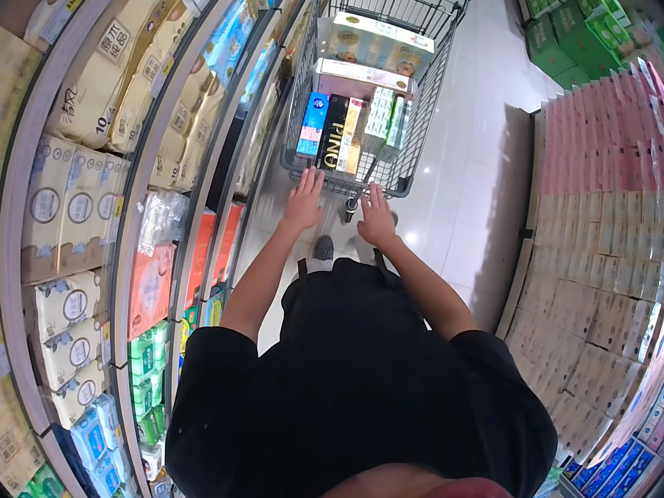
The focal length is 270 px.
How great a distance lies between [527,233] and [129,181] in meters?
1.919

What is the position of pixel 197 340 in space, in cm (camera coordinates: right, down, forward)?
(-18.3, 12.4, 32.5)

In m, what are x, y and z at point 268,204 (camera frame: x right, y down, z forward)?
(-0.337, -0.237, 1.406)

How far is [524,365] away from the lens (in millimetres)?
1149

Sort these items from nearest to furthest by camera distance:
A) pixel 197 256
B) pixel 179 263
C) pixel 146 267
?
pixel 146 267 < pixel 179 263 < pixel 197 256

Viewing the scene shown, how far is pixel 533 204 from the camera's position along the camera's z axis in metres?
1.379

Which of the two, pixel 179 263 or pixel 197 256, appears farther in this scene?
pixel 197 256

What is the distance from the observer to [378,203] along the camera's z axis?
66.4 cm

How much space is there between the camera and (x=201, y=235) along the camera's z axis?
89.4 centimetres

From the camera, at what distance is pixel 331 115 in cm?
90.9

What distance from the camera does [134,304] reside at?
0.558 metres

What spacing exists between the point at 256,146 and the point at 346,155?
47.4 centimetres

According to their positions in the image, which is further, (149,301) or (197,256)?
(197,256)

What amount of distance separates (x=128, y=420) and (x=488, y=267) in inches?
73.71

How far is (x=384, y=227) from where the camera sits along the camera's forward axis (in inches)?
23.80

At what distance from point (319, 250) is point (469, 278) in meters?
0.947

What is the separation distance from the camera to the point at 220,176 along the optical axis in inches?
37.63

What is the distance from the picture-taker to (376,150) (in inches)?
35.77

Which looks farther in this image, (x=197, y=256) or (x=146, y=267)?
(x=197, y=256)

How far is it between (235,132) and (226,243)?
0.492m

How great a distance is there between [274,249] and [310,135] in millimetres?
544

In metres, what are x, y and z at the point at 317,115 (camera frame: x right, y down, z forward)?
(-0.048, -0.477, 0.895)

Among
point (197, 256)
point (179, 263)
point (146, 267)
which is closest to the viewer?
point (146, 267)
